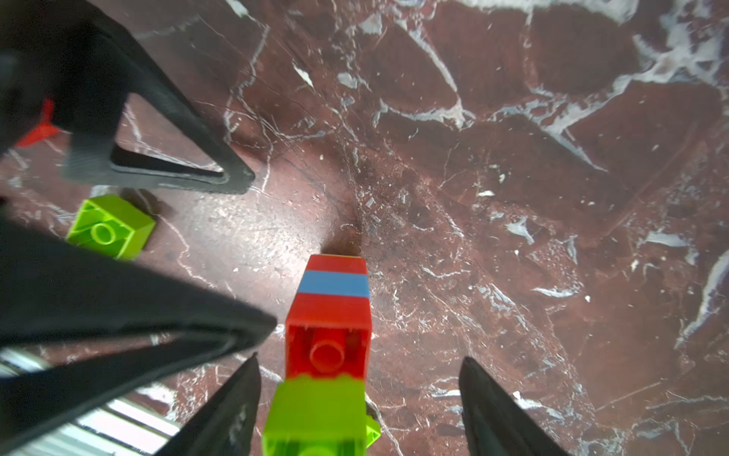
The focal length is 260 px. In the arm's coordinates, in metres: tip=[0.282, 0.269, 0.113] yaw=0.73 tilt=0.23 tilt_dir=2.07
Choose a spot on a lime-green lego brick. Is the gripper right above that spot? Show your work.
Lime-green lego brick: at (315, 425)
Where the gripper would land: (360, 370)
Error right in the picture ≈ -0.015 m
Error up in the picture ≈ -0.005 m
Picture right, in the arm's axes = (cos(yaw), sin(yaw)) = (cos(0.73), sin(0.73)) = (0.745, 0.667)
Picture up, in the arm's axes = (-sin(yaw), cos(yaw)) = (-0.667, 0.745)
Move = error right × picture right + error up × picture up = -0.015 × (0.745, 0.667) + (-0.005) × (-0.667, 0.745) = (-0.008, -0.014) m
Target = tip + move = (0.282, 0.269) + (-0.008, -0.014) = (0.274, 0.255) m
Length of the move = √((-0.008)² + (-0.014)²) = 0.016 m
Lined up (within 0.02 m)? 0.016 < 0.02, so yes
